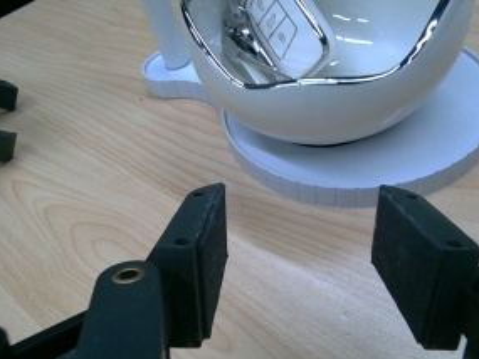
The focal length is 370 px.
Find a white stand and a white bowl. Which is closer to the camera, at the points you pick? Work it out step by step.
White stand: at (414, 156), depth ≈ 18.8 cm
White bowl: at (320, 88), depth ≈ 14.3 cm
Depths: 14.3 < 18.8
Closer to the camera: white bowl
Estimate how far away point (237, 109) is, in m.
0.169
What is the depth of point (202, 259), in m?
0.076
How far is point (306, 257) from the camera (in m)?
0.176
